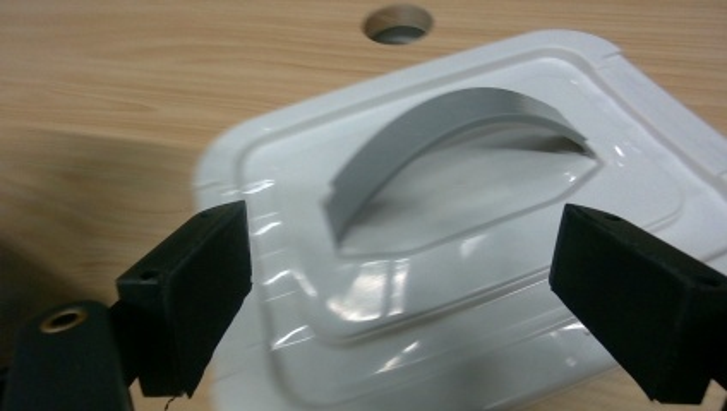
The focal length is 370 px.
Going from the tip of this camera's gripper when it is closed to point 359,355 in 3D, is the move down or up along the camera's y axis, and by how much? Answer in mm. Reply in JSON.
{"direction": "down", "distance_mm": 49}

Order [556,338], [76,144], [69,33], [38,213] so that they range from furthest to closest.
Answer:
[69,33], [76,144], [38,213], [556,338]

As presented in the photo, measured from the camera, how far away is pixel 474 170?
0.181 meters

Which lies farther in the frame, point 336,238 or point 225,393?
point 336,238

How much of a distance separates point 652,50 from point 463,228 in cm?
16.8

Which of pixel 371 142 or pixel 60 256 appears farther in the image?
pixel 60 256

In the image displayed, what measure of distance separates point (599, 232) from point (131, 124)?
0.256 meters

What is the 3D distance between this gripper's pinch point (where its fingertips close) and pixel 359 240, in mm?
57

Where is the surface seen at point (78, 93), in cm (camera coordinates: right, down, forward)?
(-19.8, -7.9, 25.7)

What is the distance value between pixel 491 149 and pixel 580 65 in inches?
3.01

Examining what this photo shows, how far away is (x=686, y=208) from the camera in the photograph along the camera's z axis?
0.500 ft

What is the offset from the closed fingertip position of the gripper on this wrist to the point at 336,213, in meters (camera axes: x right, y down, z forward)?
(-0.020, -0.005, 0.049)

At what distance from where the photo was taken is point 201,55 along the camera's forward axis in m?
0.265

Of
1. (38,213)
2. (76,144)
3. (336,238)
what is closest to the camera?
(336,238)

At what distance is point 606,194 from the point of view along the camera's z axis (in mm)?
166

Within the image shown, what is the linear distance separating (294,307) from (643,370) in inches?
4.70

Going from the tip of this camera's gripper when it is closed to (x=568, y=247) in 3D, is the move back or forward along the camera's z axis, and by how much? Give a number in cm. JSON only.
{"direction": "back", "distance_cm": 2.2}

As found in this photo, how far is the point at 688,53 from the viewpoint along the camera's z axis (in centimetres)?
21.1

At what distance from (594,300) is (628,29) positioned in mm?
226

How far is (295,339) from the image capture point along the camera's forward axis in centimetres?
14.9

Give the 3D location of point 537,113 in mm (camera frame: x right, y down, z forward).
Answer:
(71, -37, 149)

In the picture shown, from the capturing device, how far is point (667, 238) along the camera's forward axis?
0.484 ft

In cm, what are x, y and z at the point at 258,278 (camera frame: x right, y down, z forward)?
(-4.6, 3.2, 16.5)

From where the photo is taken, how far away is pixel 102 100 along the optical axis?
250 millimetres

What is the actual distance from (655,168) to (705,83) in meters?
0.077

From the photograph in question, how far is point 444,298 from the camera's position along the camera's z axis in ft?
0.497
